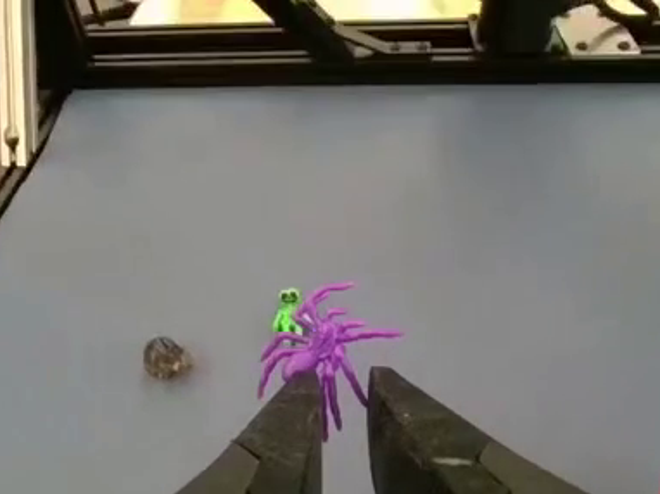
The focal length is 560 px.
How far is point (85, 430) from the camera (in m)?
0.27
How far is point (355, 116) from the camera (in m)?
0.42
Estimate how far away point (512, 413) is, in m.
0.26
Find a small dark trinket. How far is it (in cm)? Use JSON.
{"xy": [168, 361], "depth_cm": 27.5}
